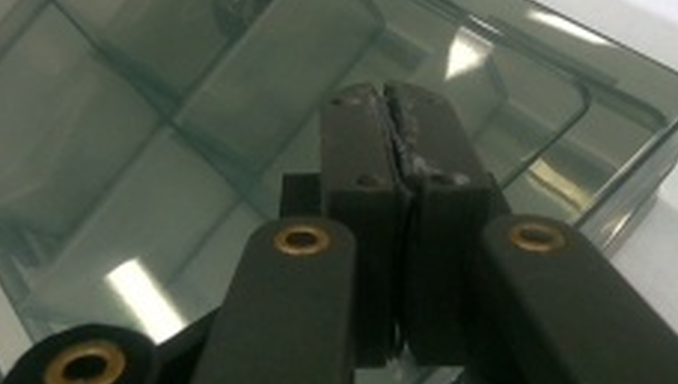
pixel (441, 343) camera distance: 3.4in
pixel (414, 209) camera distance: 3.2in
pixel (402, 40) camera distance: 7.7in
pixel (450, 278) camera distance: 3.3in
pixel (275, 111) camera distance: 7.7in
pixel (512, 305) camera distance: 2.7in
